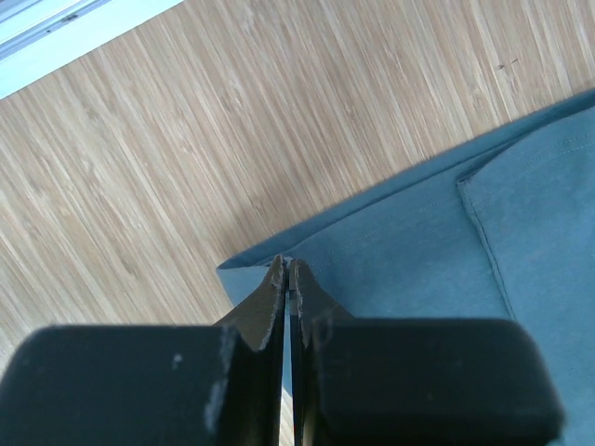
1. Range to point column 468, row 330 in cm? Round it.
The image puts point column 468, row 330 at a depth of 3 cm.
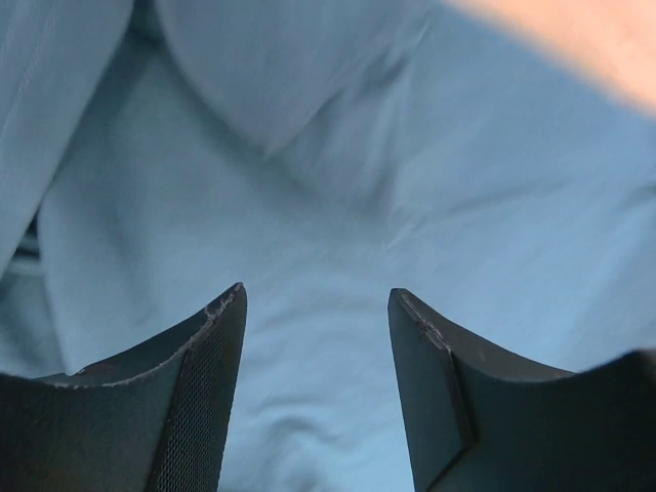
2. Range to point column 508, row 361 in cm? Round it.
The image puts point column 508, row 361 at a depth of 8 cm.
